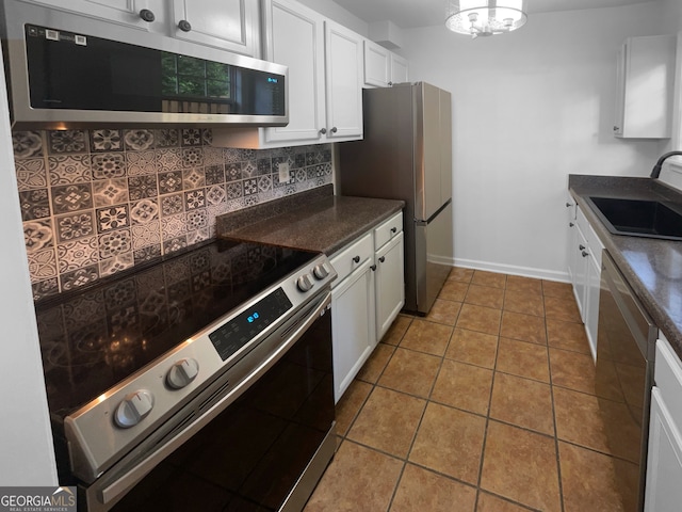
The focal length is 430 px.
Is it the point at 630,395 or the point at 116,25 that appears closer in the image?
the point at 116,25

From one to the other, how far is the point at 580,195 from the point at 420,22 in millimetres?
1944

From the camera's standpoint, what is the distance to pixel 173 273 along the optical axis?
5.02ft

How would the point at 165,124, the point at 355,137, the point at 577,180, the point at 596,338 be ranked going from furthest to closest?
the point at 577,180, the point at 355,137, the point at 596,338, the point at 165,124

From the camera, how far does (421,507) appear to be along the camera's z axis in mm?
1570

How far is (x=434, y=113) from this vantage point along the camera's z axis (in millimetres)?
3041

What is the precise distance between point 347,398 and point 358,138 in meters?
1.60

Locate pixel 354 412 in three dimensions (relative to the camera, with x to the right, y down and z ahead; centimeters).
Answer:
(6, 76, 210)

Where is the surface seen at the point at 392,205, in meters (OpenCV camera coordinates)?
(0.32, -0.32, 2.72)

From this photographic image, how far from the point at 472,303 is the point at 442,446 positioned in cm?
165

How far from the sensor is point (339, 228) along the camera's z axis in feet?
6.79

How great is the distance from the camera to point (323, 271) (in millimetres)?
1614

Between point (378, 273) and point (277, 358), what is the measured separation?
1.25 metres

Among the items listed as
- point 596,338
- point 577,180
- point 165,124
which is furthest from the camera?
point 577,180

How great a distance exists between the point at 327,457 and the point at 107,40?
1.60m

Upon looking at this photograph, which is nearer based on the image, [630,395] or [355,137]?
[630,395]

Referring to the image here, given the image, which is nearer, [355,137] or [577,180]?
[355,137]

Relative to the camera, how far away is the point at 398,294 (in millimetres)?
2846

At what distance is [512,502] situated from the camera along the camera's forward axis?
158cm

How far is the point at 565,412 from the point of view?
2.06m

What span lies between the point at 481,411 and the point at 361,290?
2.67ft

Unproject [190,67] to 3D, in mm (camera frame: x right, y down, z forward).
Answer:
(-453, -566, 1306)

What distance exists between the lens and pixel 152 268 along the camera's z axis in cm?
161
